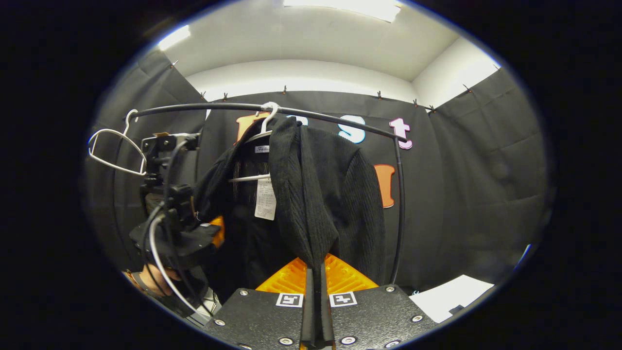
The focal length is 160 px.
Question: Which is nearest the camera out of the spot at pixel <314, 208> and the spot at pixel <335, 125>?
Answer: The spot at pixel <314, 208>

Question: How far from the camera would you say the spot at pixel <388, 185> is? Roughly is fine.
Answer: 91 cm

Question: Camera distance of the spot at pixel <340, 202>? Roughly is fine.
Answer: 22 cm

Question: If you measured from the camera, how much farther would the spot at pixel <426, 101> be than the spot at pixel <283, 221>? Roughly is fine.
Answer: 151 cm

